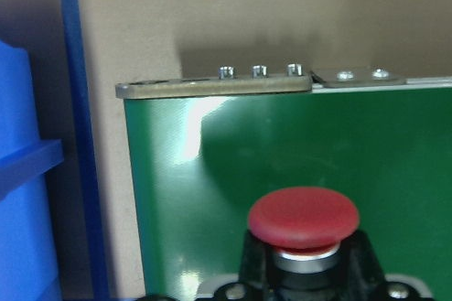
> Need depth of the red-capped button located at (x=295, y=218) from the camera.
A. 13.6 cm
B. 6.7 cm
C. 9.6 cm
A
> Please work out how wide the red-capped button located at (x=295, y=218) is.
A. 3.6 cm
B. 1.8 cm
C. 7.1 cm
A
